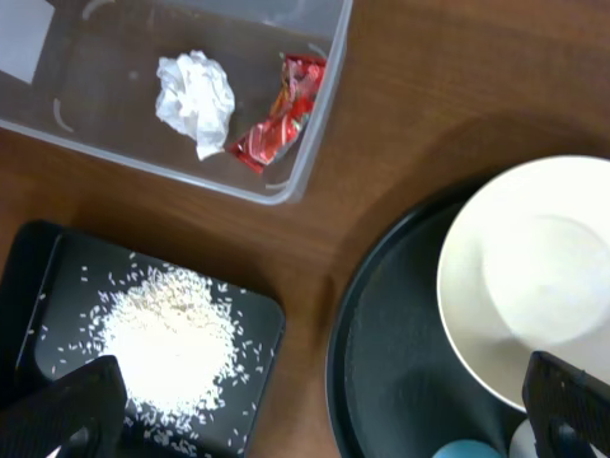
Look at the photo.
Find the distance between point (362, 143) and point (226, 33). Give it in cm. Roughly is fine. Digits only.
18
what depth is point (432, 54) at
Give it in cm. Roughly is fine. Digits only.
38
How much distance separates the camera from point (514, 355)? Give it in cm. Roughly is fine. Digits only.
35
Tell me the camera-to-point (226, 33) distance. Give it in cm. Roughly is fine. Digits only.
41
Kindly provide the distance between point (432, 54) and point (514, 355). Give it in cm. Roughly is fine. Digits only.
28
